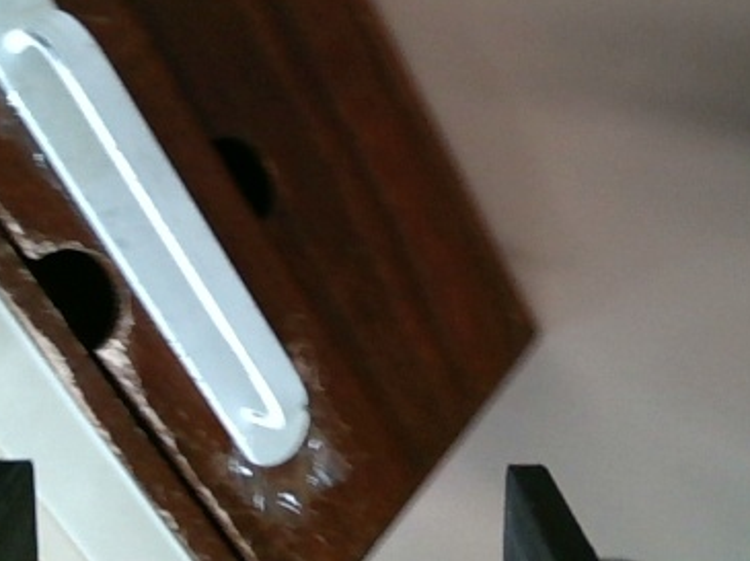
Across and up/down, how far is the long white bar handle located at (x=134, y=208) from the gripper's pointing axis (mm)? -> 53 millimeters to the left / 23 millimeters up
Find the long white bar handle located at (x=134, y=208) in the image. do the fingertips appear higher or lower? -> Lower
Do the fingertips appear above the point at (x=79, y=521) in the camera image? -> Yes
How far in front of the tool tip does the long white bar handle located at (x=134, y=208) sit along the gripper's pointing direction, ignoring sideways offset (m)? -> Approximately 0.120 meters
